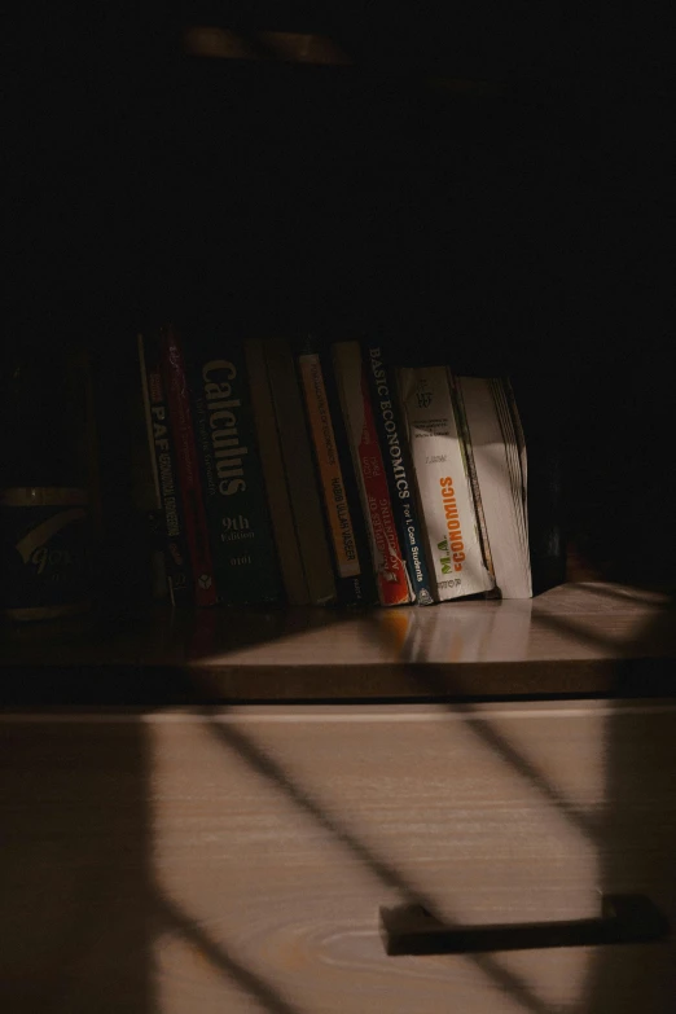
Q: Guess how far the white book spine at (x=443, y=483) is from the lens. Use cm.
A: 64.5 cm.
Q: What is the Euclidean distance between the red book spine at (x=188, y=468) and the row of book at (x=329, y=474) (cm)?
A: 12.7 cm.
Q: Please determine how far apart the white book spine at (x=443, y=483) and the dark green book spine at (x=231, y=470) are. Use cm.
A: 19.0 cm.
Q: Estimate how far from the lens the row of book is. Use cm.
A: 64.7 cm.
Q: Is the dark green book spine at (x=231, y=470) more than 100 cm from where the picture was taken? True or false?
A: False.
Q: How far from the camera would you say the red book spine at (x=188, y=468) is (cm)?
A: 65.0 cm.
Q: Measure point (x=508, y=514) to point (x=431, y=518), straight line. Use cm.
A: 7.0 cm.
